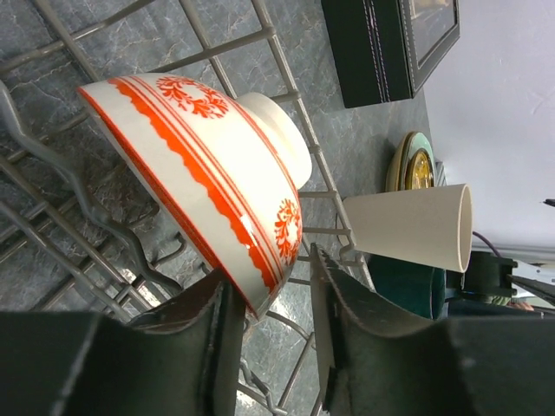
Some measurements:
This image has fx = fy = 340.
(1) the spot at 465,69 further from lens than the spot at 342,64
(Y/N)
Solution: Y.
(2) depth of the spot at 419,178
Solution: In camera coordinates, the spot at 419,178 has a depth of 535 millimeters.
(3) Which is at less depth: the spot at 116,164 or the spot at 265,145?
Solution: Between the spot at 116,164 and the spot at 265,145, the one that comes first in depth is the spot at 265,145.
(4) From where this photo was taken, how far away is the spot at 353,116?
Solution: The distance between the lens and the spot at 353,116 is 416 millimeters.
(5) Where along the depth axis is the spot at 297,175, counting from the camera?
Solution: The scene depth at the spot at 297,175 is 137 millimeters.
